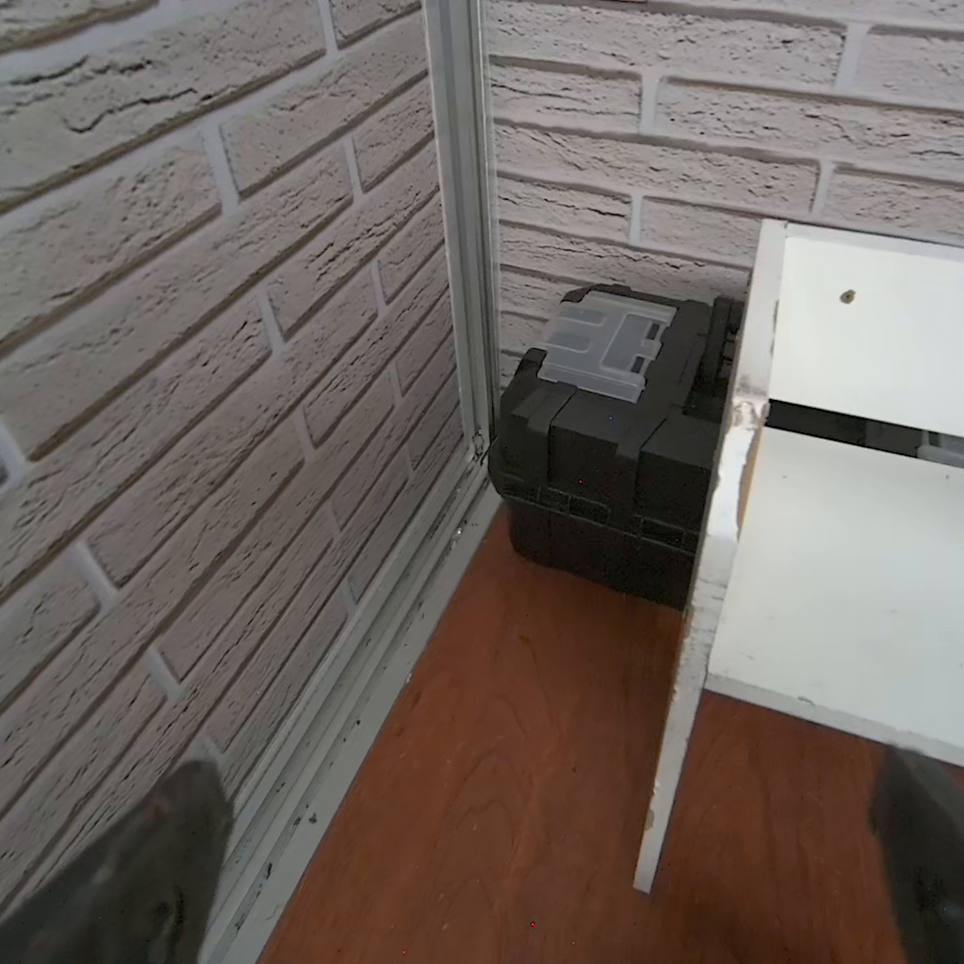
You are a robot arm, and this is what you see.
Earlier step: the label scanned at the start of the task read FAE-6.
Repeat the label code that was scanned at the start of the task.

FAE-6

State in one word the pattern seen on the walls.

brick

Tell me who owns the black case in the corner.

can't tell from the photo

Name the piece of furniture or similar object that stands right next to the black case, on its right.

a worn white shelf unit

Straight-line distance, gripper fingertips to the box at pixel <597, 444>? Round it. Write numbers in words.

Forty centimetres.

